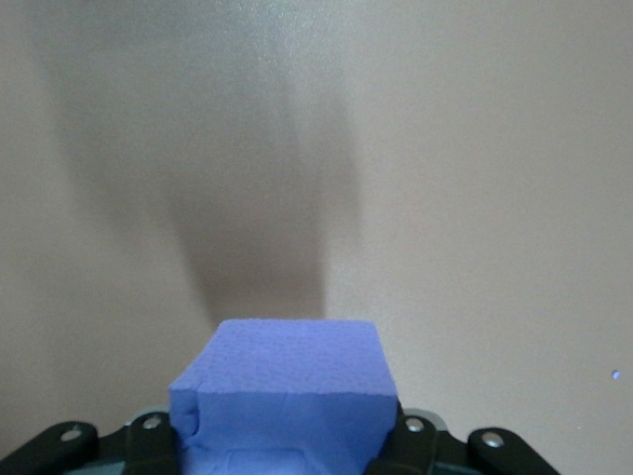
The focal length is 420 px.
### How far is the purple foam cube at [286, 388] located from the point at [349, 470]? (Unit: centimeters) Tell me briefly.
Close to 2.7 centimeters.

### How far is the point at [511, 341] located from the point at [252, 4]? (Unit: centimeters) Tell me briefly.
Close to 23.3 centimeters.

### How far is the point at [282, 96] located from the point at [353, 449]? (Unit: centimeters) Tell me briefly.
Close to 16.8 centimeters.

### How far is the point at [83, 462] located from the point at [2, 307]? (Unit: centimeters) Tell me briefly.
Close to 16.1 centimeters.

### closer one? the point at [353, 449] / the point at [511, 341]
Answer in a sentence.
The point at [353, 449] is nearer.

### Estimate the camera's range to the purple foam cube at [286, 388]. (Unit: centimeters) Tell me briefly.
Estimated at 10.9 centimeters.

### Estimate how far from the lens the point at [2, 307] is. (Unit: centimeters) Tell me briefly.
Close to 22.0 centimeters.

